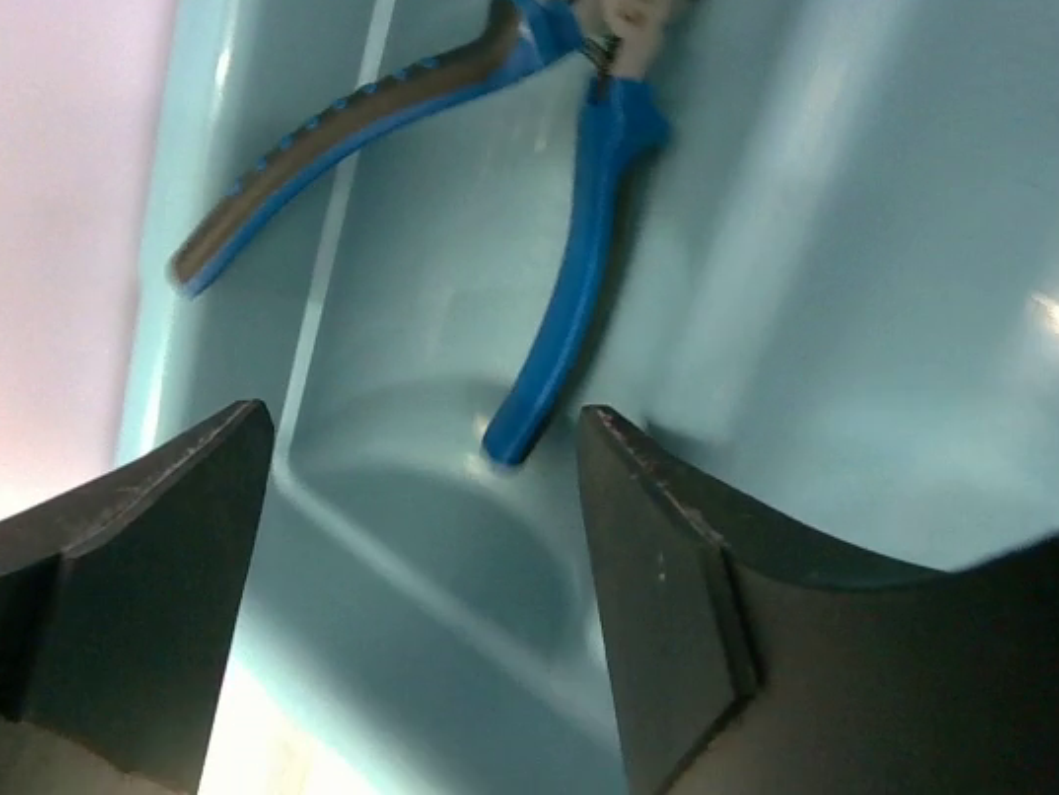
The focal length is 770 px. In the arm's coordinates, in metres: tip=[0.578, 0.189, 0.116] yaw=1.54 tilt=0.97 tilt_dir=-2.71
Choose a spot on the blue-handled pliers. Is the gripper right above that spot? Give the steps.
Blue-handled pliers: at (458, 75)
Spot straight below the gripper: (514, 398)
Error right in the picture ≈ -0.001 m
Error up in the picture ≈ 0.069 m
Picture right, in the arm's axes = (cos(yaw), sin(yaw)) = (cos(1.54), sin(1.54)) = (0.031, 1.000)
Picture up, in the arm's axes = (-sin(yaw), cos(yaw)) = (-1.000, 0.031)
Move = error right × picture right + error up × picture up = -0.001 × (0.031, 1.000) + 0.069 × (-1.000, 0.031) = (-0.069, 0.001) m
Goal = tip + move = (0.578, 0.189) + (-0.069, 0.001) = (0.509, 0.190) m
Distance to move = √((-0.069)² + 0.001²) = 0.069 m
Lined up (within 0.02 m)? 0.069 ≥ 0.02, so no
